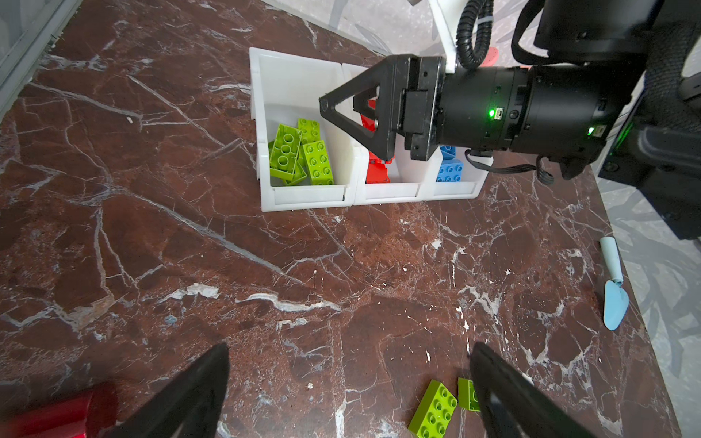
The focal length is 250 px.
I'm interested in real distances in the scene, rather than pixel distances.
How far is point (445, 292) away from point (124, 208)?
1.402ft

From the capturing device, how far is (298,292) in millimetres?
305

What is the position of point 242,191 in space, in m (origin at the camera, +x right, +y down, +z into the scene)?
(-0.139, -0.032, 0.319)

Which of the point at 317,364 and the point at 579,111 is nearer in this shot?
the point at 579,111

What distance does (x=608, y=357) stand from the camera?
18.57 inches

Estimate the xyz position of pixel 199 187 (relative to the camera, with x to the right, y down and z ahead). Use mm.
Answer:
(-185, -35, 302)

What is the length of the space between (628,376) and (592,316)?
116mm

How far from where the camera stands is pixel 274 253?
0.309 m

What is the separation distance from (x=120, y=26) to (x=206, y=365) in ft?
1.510

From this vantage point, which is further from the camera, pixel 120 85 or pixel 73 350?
pixel 120 85

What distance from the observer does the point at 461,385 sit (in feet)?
1.091

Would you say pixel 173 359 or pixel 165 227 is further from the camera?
pixel 165 227

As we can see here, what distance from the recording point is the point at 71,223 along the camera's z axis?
24.8cm

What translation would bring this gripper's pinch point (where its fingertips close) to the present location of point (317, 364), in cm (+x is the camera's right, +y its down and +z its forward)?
(-3.7, 11.0, 19.4)

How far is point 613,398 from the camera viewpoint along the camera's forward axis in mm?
442

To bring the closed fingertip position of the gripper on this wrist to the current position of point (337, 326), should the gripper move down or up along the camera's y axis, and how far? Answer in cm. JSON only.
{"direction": "down", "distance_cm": 7.7}

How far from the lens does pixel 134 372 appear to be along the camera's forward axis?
0.758ft

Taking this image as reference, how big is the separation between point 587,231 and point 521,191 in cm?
21.3

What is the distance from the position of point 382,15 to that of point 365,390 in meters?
0.606

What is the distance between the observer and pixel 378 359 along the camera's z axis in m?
0.315

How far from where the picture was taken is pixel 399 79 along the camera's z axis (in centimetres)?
17.1

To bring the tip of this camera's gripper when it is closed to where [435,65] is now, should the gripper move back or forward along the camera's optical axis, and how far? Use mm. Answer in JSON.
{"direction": "forward", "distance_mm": 69}

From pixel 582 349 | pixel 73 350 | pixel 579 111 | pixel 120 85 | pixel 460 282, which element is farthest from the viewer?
pixel 582 349

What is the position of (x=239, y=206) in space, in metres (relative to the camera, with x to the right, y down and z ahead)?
(-0.139, -0.013, 0.312)

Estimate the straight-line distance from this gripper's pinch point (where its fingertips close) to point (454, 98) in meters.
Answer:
0.180

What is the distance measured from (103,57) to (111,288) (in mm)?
274

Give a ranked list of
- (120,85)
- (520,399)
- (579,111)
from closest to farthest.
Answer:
(520,399) < (579,111) < (120,85)
